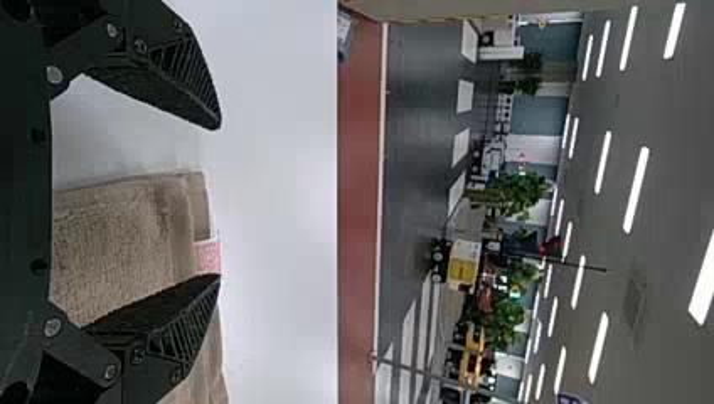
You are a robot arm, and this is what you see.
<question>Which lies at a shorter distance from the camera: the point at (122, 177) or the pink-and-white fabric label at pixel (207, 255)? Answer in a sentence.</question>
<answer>Pretty sure it's the point at (122, 177).</answer>
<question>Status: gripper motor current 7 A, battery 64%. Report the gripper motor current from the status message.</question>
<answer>7 A</answer>
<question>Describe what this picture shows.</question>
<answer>A black gripper is positioned around a folded tan cloth on a white surface, with a large indoor space containing plants, equipment and rows of ceiling lights appearing sideways in the background.</answer>
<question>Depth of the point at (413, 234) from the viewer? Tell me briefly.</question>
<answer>Roughly 14.4 feet from the viewpoint.</answer>
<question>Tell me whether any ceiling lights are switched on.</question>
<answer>Yes, several are lit.</answer>
